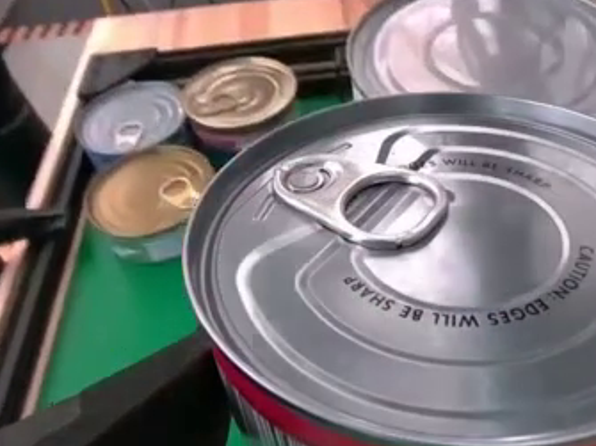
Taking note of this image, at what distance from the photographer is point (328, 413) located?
2.63 inches

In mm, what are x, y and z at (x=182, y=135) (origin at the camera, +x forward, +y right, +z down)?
(465, -85, -66)

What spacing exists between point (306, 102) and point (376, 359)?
439mm

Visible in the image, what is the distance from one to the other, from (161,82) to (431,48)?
1.226 ft

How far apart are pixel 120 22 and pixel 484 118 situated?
581 mm

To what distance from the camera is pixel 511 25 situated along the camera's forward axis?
0.167 meters

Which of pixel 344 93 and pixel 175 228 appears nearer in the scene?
pixel 175 228

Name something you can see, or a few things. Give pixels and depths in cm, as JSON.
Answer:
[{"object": "red-labelled tin", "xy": [467, 306], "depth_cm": 7.9}]

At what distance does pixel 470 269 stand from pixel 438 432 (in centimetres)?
2.7

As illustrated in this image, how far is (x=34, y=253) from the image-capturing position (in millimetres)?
423

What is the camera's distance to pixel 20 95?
93.6cm

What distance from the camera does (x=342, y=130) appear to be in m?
0.111

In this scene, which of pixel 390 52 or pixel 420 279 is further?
pixel 390 52

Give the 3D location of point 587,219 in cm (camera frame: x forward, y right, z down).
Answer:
(8.7, 4.7, -0.1)

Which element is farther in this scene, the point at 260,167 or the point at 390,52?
the point at 390,52

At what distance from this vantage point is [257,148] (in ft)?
0.348

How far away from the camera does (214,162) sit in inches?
18.01

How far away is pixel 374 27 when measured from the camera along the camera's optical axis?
176mm
